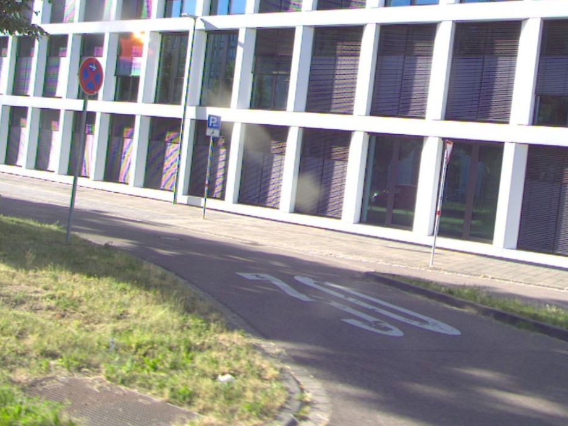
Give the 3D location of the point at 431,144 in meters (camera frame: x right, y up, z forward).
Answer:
(4.47, 2.00, 18.04)

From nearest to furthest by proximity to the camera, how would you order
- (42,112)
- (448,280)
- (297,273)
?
(297,273) → (448,280) → (42,112)

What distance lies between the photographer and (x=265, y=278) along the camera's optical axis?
10.0m

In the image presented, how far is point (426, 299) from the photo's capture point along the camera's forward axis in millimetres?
9780

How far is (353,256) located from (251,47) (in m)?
11.1

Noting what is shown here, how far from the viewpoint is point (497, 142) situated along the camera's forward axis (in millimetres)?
16791

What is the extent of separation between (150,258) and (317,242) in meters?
6.88

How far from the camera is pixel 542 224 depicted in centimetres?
1615

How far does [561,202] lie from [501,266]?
2590mm

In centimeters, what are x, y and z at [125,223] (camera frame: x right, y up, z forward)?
(-418, -26, 1728)

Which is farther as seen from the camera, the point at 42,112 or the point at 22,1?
the point at 42,112

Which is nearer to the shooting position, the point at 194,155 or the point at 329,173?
the point at 329,173

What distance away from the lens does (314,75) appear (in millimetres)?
21240

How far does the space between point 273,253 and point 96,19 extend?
19736mm

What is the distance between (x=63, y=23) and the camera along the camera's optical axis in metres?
30.7

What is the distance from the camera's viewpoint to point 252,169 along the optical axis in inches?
904

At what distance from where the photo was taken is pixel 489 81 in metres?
17.1

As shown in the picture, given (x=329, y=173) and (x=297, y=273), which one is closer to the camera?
(x=297, y=273)

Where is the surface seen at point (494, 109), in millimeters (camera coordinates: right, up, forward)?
(6119, 2895, 17098)

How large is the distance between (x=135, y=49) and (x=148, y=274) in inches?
825

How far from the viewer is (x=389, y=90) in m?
19.3

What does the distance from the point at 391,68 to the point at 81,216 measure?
10.1 meters

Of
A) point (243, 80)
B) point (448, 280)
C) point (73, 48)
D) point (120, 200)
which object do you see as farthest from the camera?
point (73, 48)
